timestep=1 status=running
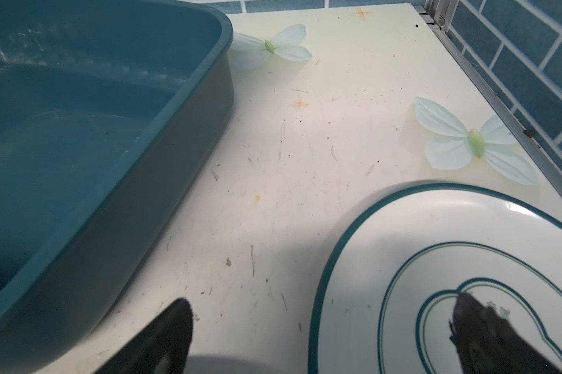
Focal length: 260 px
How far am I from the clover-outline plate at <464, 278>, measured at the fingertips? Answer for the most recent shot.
0.113 metres
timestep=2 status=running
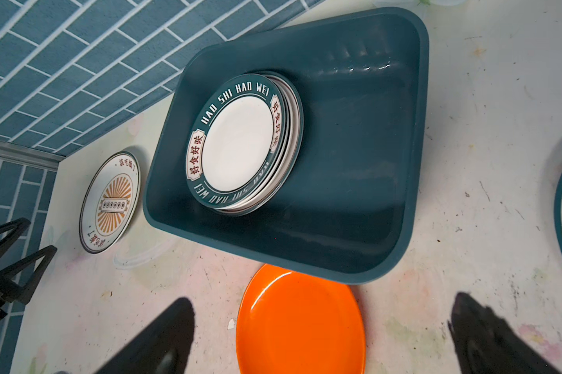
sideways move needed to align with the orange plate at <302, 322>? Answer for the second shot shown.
Left by 0.014 metres
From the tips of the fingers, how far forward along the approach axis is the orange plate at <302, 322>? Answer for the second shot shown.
0.118 metres
